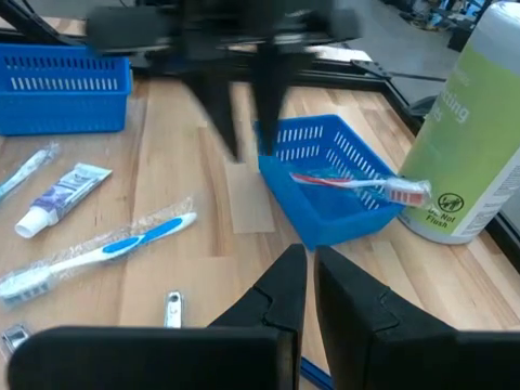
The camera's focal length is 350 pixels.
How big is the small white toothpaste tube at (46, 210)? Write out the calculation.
Physical span ≈ 9.7 cm
Edges: (18, 234), (97, 167)
Apparent span = √((97 - 18)² + (234 - 167)²) = 104 px
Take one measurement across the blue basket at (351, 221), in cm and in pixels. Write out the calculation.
Physical span ≈ 15.3 cm
Edges: (292, 118), (365, 235)
Apparent span = √((365 - 292)² + (235 - 118)²) = 138 px
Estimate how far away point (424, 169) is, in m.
0.35
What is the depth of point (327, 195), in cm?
39.5
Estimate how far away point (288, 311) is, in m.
0.06
